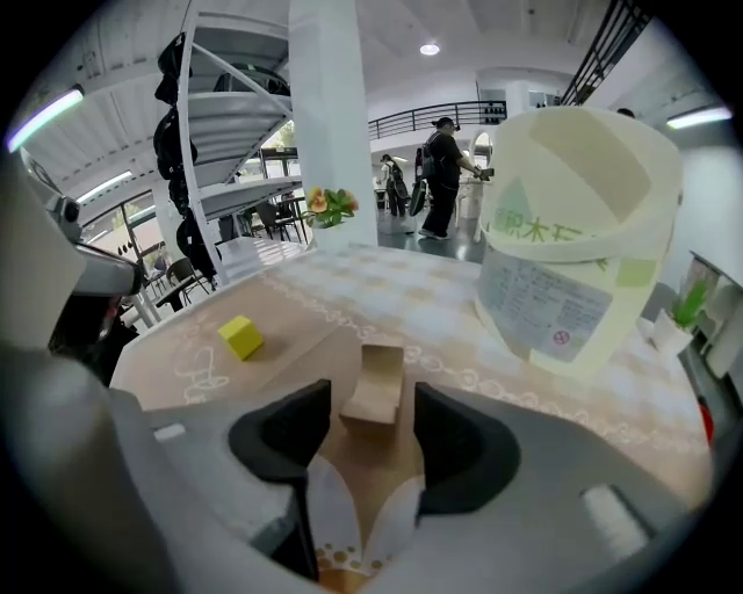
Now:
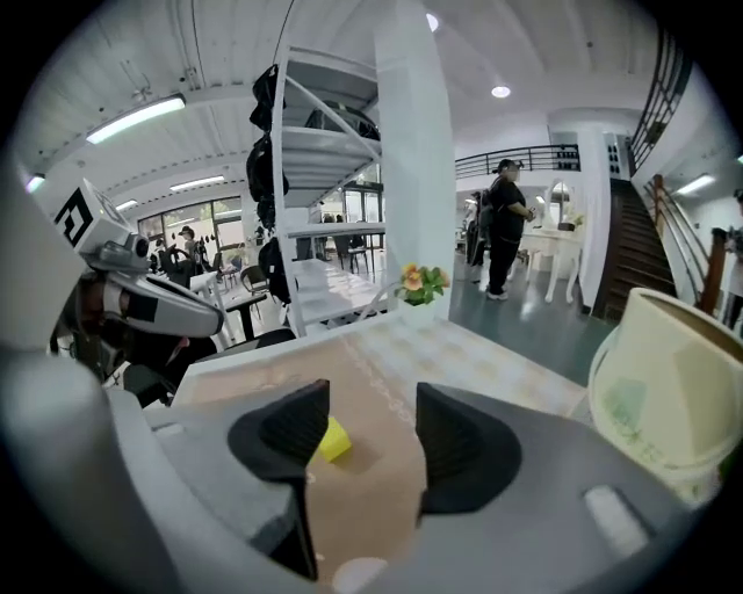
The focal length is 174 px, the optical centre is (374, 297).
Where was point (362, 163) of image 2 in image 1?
[275, 121]
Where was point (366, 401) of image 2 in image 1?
[282, 309]
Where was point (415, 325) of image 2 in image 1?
[332, 251]
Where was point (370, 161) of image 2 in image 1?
[283, 119]
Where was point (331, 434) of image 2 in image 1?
[239, 328]
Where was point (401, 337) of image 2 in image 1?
[319, 262]
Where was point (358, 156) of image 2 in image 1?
[269, 115]
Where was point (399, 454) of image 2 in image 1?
[313, 337]
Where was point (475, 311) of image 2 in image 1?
hidden
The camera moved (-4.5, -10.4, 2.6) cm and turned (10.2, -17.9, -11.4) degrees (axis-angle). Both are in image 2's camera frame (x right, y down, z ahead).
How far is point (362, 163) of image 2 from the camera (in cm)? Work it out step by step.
Match in image 1: (275, 121)
Lens distortion: too large to triangulate
Estimated depth ≈ 90.9 cm
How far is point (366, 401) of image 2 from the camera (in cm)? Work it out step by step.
Match in image 1: (282, 309)
Lens distortion: too large to triangulate
Estimated depth ≈ 21.7 cm
